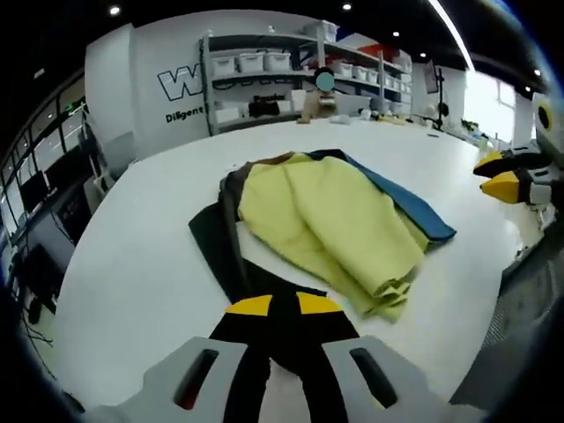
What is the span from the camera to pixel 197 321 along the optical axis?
146 mm

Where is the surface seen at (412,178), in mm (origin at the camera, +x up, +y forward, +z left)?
(79, 368, -302)

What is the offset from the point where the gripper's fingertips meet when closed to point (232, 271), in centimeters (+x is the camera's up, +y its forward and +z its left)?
(-1.4, 6.4, 5.5)

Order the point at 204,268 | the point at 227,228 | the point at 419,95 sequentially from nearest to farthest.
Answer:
the point at 204,268 → the point at 227,228 → the point at 419,95

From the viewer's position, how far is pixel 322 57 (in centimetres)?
186.6

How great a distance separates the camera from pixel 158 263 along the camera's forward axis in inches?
8.15

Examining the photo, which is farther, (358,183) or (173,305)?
(358,183)

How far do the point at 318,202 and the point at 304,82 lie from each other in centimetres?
308.5

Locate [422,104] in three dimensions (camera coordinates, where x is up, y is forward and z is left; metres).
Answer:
(2.667, 3.145, -3.397)

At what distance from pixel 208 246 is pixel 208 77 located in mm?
1987

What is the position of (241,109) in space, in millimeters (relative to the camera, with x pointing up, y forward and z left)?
(1161, 1868, 513)

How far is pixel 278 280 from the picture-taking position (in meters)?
0.18

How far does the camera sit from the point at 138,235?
25.6cm

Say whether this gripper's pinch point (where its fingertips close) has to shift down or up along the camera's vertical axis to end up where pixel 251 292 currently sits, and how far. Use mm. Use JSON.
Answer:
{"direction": "down", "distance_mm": 28}

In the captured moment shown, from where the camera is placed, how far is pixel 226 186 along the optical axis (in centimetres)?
32.1

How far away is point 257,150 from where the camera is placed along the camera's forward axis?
0.58 meters

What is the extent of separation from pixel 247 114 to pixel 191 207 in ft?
6.44

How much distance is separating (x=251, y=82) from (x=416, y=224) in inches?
110.61

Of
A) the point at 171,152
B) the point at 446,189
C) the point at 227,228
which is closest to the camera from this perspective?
the point at 227,228

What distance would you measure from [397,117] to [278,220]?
1679 mm

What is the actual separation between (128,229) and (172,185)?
0.18 meters

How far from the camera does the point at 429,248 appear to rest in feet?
0.64

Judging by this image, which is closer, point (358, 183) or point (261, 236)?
point (261, 236)

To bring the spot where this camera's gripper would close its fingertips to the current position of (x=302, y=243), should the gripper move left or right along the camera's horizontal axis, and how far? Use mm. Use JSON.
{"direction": "right", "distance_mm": 22}

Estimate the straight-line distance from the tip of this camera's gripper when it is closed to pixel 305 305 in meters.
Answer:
0.04

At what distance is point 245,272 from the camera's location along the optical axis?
188mm

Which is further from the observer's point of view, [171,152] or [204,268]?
[171,152]
